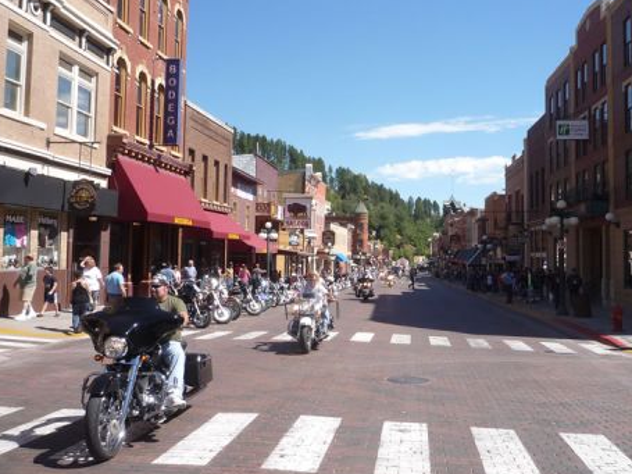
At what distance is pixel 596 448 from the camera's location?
725cm

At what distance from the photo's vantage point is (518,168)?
192 feet

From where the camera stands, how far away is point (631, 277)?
29.3 meters

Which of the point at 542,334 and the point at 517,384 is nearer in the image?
the point at 517,384

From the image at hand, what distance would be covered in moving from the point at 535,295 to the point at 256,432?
3225 centimetres

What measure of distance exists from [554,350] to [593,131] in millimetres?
22305

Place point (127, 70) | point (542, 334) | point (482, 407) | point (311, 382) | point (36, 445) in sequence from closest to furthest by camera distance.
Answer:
point (36, 445)
point (482, 407)
point (311, 382)
point (542, 334)
point (127, 70)

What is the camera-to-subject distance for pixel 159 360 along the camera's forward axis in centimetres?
802

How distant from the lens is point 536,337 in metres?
19.7

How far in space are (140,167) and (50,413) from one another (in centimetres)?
1906

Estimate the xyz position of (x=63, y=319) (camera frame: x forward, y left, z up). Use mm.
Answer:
(19676, 7212, -2339)

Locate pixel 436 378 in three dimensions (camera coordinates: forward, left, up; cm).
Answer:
(1165, -210, -246)

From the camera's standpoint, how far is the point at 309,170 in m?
79.4

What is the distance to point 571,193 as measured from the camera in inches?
1473

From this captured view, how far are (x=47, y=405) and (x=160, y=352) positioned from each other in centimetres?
232

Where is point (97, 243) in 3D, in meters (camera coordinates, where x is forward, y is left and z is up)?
(24.05, 7.64, -0.24)

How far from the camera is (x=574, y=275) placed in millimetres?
29446

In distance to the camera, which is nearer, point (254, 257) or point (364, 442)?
point (364, 442)

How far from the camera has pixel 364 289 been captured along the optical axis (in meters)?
36.3

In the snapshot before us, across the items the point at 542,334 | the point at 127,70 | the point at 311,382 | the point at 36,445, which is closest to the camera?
the point at 36,445

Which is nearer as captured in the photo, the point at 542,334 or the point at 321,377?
the point at 321,377

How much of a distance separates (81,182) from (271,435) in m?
15.0

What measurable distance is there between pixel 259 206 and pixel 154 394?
4197 cm
